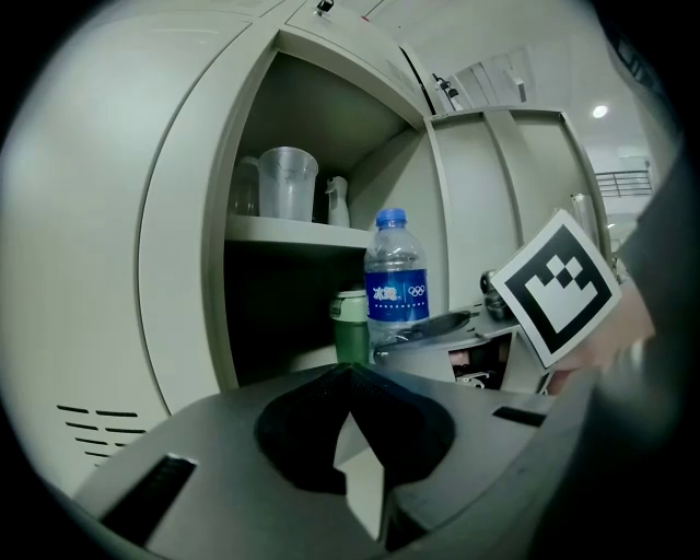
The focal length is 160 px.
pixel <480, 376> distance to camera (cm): 9
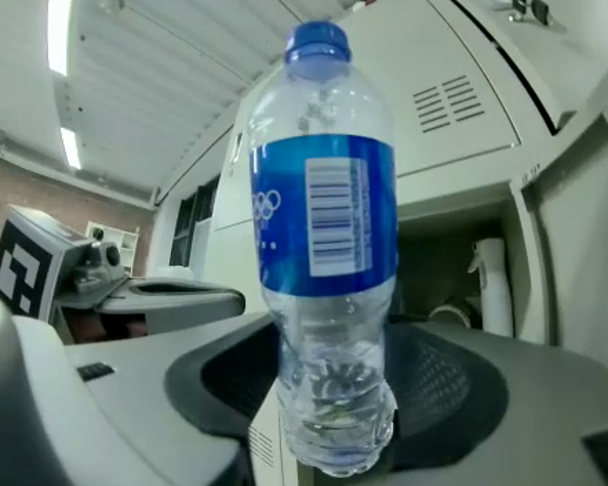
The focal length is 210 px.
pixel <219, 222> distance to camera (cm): 46
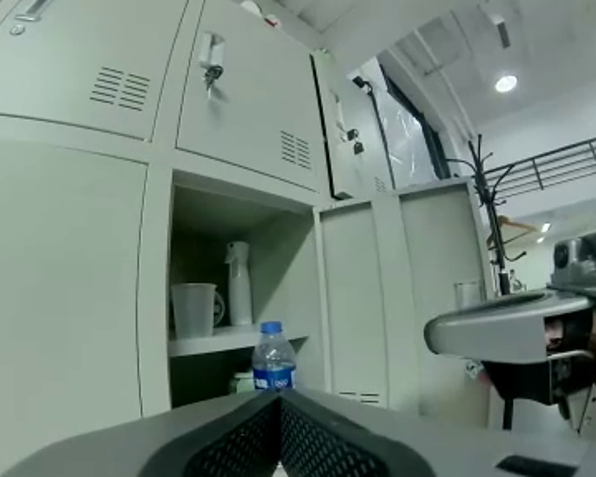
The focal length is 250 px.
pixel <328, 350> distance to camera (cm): 38
